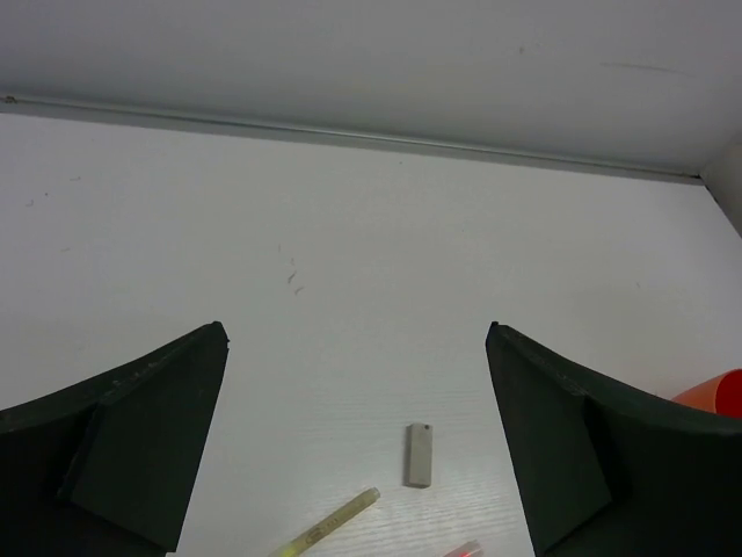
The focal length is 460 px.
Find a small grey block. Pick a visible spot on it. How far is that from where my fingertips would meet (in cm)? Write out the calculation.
Where the fingertips would meet: pixel (354, 335), depth: about 14.9 cm
Small grey block: pixel (419, 463), depth: about 41.0 cm
Ahead = object depth - fingertip depth = 41.0 - 14.9 = 26.1 cm
Right of the fingertips: about 4.6 cm
Down from the fingertips: about 14.8 cm
Straight-line distance = sqrt(ahead^2 + right^2 + down^2) = sqrt(26.1^2 + 4.6^2 + 14.8^2) = 30.4 cm
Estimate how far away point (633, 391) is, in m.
0.09
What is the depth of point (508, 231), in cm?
62.5
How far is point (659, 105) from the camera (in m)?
0.75
